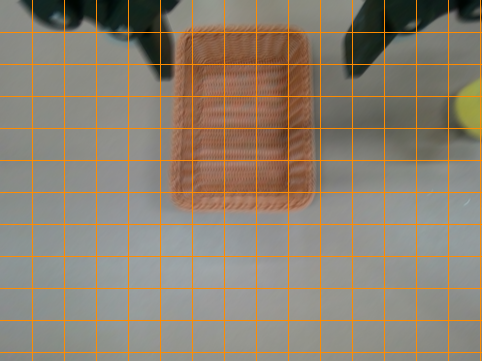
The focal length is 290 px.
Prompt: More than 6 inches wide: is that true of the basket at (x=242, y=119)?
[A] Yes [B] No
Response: [A]

